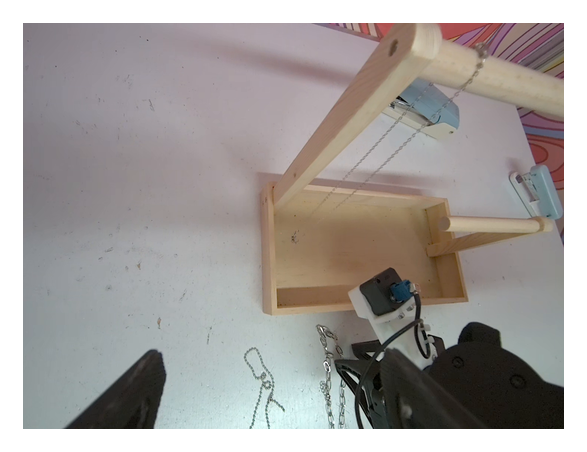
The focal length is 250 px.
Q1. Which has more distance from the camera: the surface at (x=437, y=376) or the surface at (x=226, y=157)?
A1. The surface at (x=226, y=157).

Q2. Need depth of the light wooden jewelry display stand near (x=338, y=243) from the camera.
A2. Around 36.8 cm.

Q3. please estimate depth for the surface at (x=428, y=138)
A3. Around 50.4 cm.

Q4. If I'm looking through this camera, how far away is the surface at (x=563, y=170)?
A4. Around 63.5 cm.

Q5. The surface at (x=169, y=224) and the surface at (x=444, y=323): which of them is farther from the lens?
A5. The surface at (x=444, y=323).

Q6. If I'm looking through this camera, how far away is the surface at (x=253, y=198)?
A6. Around 33.6 cm.

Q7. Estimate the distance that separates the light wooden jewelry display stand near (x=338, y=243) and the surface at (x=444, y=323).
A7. Around 20.8 cm.

